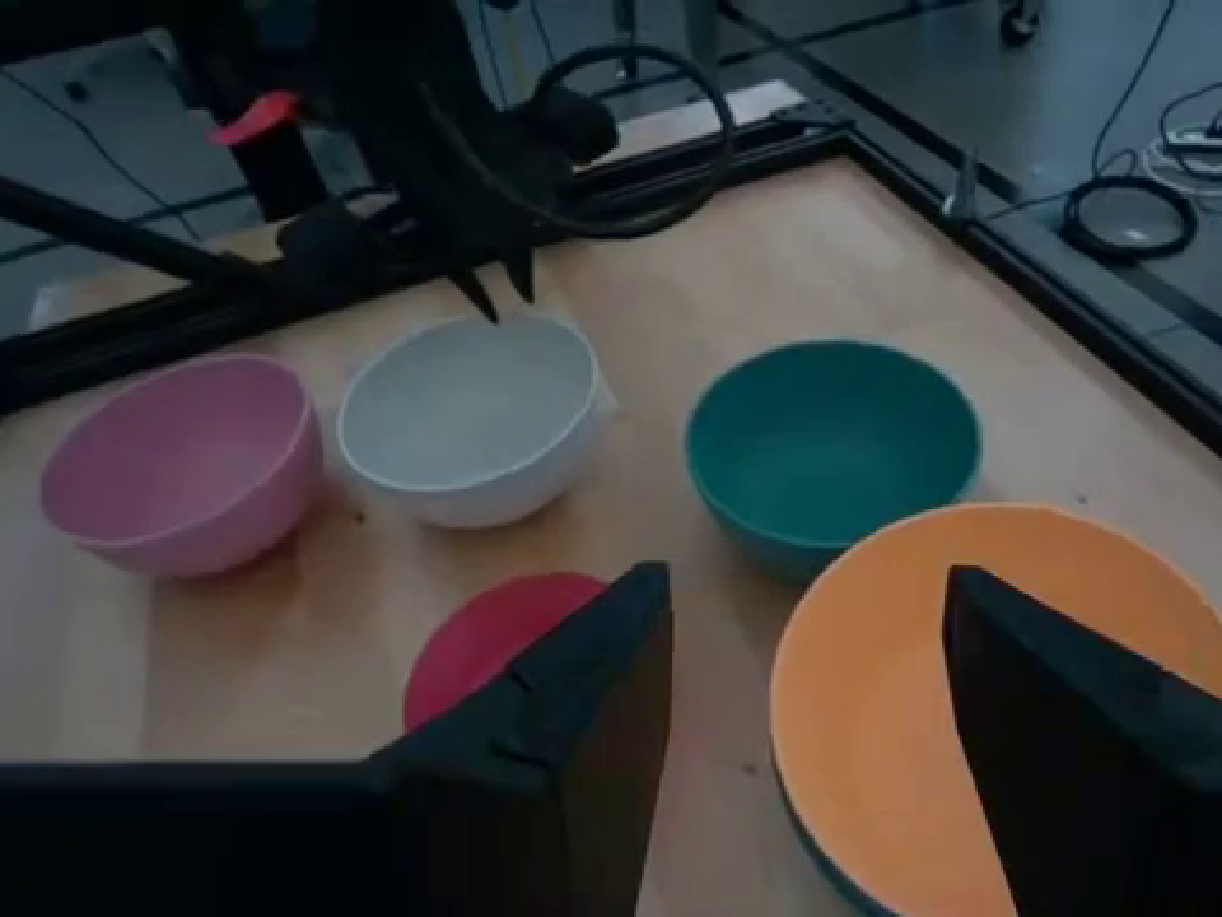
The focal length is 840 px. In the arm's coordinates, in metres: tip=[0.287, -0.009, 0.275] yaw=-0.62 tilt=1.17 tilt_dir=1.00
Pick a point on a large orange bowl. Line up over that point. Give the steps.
Large orange bowl: pixel (879, 678)
Spot straight below the gripper: below the image
Error right in the image ≈ 0.031 m
Error up in the image ≈ 0.125 m
Image right, in the arm's axes = (cos(yaw), sin(yaw)) = (cos(-0.62), sin(-0.62)) = (0.814, -0.581)
Image up, in the arm's axes = (-sin(yaw), cos(yaw)) = (0.581, 0.814)
Move = error right · image right + error up · image up = 0.031 · (0.814, -0.581) + 0.125 · (0.581, 0.814) = (0.098, 0.084) m
New position = tip + move = (0.287, -0.009) + (0.098, 0.084) = (0.385, 0.075) m
Distance to move = √(0.098² + 0.084²) = 0.129 m
Lined up to begin with (within 0.02 m)? 0.129 ≥ 0.02, so no
